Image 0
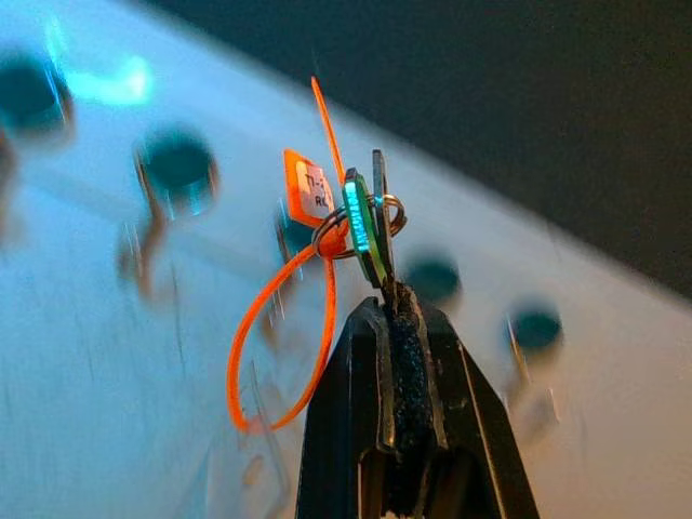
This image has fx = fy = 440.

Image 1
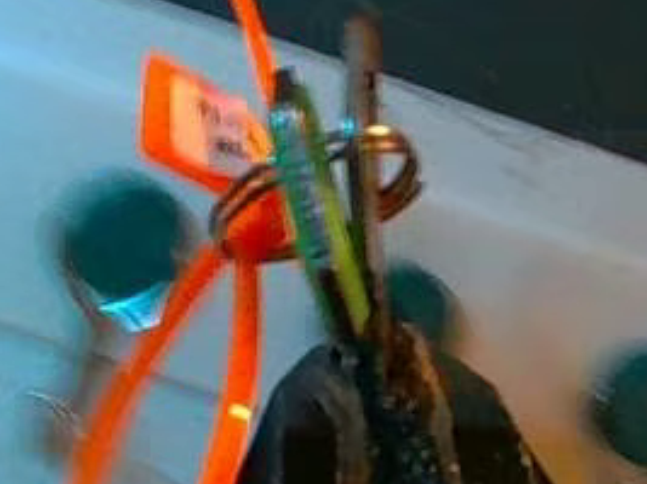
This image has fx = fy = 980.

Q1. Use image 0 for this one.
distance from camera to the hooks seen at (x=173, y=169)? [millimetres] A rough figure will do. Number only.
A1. 151

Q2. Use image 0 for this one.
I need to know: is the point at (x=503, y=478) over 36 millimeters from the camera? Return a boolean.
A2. True

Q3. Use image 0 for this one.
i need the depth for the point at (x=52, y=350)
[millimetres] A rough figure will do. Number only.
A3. 145

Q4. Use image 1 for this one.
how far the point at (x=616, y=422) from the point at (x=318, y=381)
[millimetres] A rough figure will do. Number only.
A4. 86

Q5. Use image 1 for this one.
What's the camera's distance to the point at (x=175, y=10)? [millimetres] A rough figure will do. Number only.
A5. 165

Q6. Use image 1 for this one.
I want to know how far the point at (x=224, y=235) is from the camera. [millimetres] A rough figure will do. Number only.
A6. 108

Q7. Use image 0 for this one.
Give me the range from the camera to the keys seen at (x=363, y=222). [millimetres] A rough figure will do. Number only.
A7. 99

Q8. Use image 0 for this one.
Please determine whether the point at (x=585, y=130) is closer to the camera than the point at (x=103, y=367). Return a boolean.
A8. False

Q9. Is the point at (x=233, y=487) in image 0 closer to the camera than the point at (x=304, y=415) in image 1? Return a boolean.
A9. False

